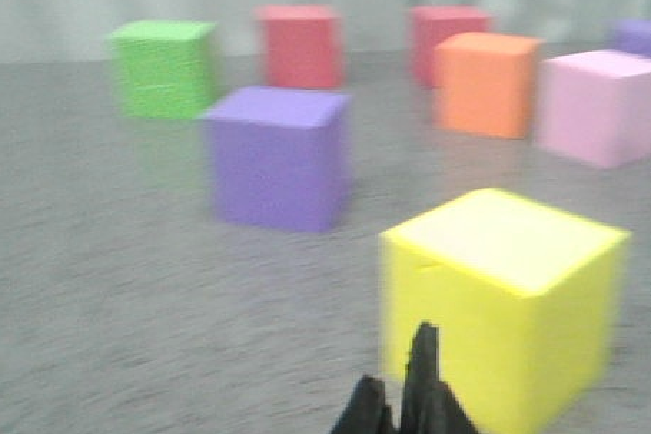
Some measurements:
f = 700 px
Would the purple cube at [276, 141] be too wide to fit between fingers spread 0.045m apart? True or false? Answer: True.
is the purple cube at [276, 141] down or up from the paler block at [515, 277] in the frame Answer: up
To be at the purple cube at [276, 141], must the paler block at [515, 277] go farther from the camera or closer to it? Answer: farther
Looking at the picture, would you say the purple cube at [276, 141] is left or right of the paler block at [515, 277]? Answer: left
